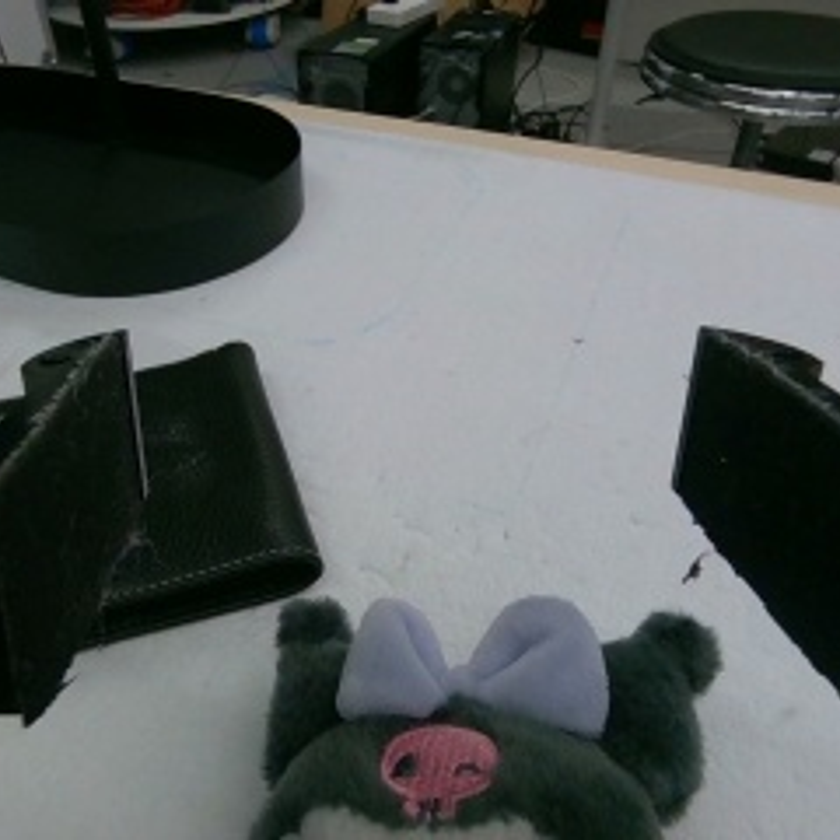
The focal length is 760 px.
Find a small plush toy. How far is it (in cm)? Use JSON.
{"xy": [533, 743], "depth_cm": 12.5}
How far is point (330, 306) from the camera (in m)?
0.31
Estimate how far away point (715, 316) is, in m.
0.29
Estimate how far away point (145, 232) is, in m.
0.30
